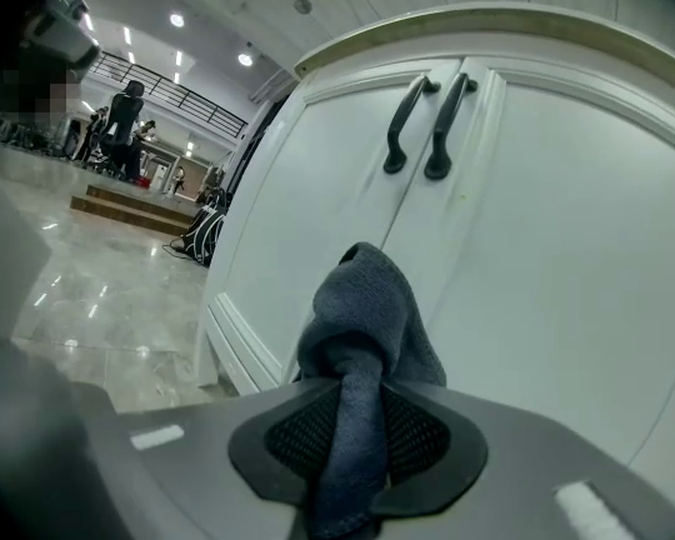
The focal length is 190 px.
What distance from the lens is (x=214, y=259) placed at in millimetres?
336

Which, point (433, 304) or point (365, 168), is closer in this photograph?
point (433, 304)

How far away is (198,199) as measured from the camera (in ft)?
14.062

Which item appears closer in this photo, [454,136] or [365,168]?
[454,136]

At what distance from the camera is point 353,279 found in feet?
0.344

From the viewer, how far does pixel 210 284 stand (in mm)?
329

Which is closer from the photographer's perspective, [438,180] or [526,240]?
[526,240]

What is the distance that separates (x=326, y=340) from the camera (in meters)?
0.101

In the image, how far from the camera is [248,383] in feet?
0.672

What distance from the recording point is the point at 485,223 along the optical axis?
0.301ft

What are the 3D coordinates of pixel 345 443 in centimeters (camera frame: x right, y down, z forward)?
(0.1, 9.4, 7.9)

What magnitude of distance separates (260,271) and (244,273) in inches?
1.79

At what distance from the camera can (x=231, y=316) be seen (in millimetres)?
252

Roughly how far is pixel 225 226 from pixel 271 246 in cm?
17.6

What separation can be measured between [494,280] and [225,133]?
22.038 feet

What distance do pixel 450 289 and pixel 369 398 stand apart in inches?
3.08

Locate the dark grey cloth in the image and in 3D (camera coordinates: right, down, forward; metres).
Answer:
(366, 315), at (0.015, 0.024, 0.096)

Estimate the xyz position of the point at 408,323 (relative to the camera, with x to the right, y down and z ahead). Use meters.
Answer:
(0.040, 0.030, 0.100)
